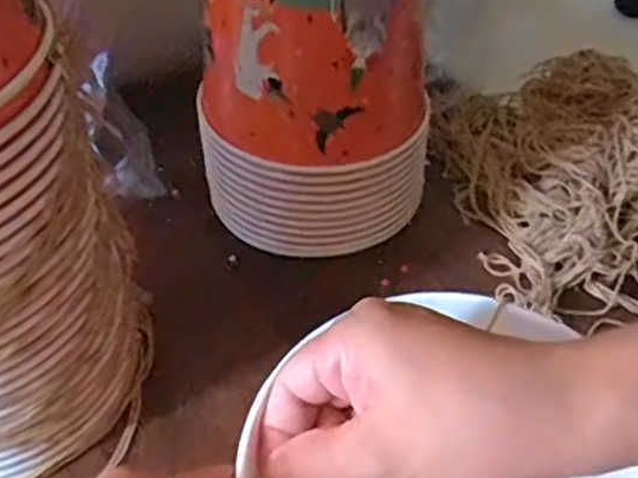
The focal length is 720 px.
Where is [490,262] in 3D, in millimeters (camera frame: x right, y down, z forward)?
(125, 17, 519)

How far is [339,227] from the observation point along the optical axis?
50.5 centimetres

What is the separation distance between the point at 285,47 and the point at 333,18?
3.3cm

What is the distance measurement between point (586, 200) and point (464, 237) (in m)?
0.093

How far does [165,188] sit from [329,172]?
0.162 metres

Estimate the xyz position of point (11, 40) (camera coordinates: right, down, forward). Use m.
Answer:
(-0.120, -0.078, 0.291)

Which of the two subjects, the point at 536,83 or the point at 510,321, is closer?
the point at 510,321

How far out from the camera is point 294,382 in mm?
266

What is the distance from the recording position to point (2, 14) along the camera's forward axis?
28.5 centimetres

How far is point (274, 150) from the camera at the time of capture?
1.526 feet

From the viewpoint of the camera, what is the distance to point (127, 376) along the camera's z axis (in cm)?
43.3

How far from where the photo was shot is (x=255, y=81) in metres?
0.436

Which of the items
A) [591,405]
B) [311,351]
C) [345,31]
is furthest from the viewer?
[345,31]

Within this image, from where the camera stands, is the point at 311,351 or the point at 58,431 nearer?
the point at 311,351

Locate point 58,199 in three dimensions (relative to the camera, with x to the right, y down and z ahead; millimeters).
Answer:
(-115, -18, 329)

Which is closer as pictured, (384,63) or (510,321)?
(510,321)

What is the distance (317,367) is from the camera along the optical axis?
0.257 m

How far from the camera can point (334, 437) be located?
244mm

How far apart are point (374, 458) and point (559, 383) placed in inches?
2.45

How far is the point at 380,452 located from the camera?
22.8 cm

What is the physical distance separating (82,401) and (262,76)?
209mm

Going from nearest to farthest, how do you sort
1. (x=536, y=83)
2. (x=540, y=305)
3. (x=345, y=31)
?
(x=345, y=31) → (x=540, y=305) → (x=536, y=83)

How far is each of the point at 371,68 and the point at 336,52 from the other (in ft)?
0.084
